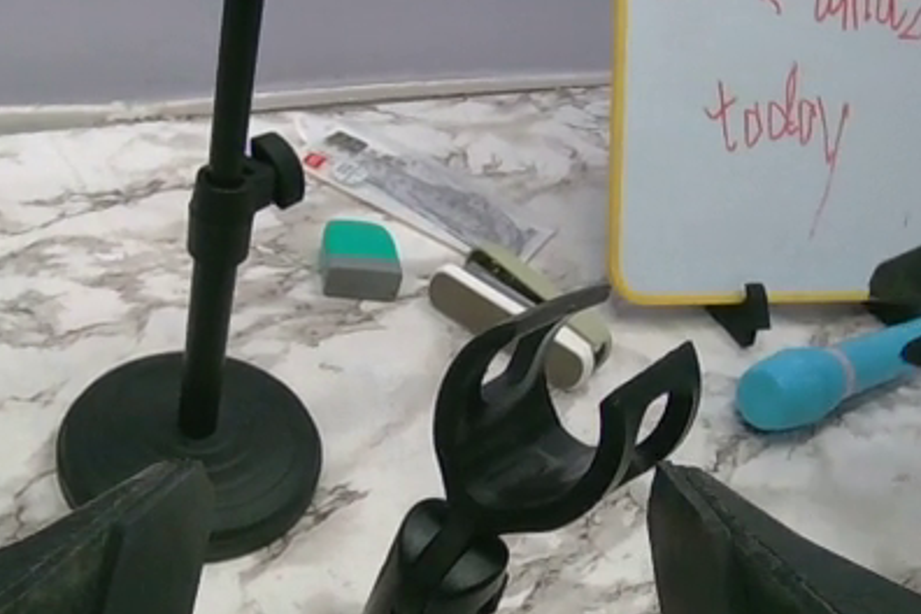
Switching this landscape shot to portrait by rotating it 90 degrees to the right, is the green eraser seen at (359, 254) below or above the blue microphone? Format: JSON

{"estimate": "above"}

If the left and right halves of the photo were swapped, would the blue microphone end up in the left half? Format: JSON

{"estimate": "yes"}

Suppose you tipped the photo onto its side so its top edge faced right. Which of the green eraser or the blue microphone would sit nearer the right edge? Format: JSON

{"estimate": "the green eraser"}

